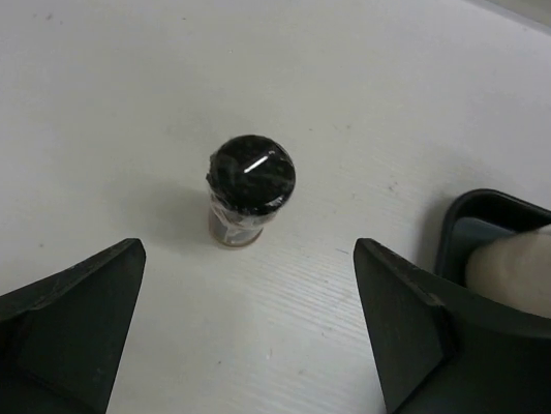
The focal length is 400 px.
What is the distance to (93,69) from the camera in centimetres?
29.7

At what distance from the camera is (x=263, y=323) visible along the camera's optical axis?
27.3 cm

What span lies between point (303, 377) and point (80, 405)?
19.2 centimetres

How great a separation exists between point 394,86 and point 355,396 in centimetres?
24.4

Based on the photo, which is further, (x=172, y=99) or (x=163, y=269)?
(x=172, y=99)

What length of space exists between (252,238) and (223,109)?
104 millimetres

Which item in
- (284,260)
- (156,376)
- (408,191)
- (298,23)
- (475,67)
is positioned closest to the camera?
(156,376)

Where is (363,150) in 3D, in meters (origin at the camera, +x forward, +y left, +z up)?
(0.320, -0.069, 0.044)

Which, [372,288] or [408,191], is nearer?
[372,288]

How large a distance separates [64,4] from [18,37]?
45mm

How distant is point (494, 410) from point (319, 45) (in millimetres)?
322

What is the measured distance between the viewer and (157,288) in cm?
26.5

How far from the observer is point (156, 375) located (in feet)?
0.83

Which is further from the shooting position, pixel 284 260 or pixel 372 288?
pixel 284 260

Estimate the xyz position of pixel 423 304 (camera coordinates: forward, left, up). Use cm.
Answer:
(8.7, -3.1, -2.1)

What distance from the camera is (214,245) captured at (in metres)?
0.28

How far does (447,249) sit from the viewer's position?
0.940ft

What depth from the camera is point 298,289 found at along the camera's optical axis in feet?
0.93

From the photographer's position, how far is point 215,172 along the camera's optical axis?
184 millimetres

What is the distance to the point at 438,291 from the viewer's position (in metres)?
0.09

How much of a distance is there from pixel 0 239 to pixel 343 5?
32.7 cm

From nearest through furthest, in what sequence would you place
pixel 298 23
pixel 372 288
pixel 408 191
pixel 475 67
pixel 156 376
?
pixel 372 288, pixel 156 376, pixel 408 191, pixel 298 23, pixel 475 67

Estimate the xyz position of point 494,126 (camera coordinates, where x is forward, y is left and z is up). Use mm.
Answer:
(350, -188, 69)
